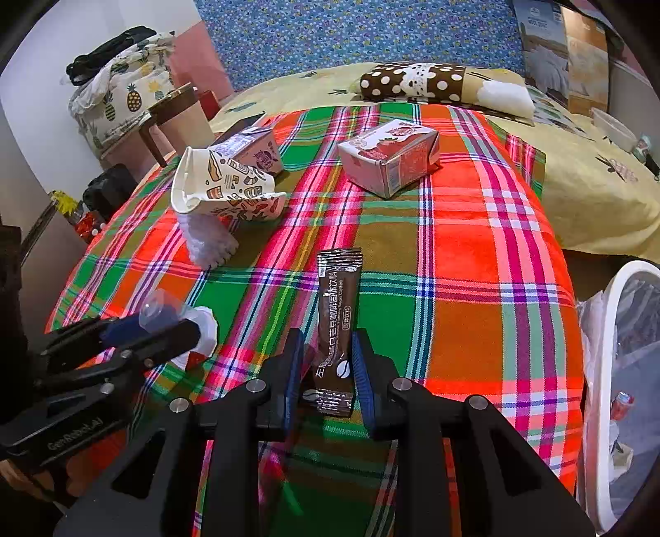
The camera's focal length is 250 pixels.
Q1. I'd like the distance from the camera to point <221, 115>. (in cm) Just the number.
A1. 89.2

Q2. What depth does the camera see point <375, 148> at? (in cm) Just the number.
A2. 17.5

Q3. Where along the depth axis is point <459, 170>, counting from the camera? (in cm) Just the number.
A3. 17.9

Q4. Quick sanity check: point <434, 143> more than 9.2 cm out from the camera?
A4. yes

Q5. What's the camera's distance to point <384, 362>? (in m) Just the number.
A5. 0.090

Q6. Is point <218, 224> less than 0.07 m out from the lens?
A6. no

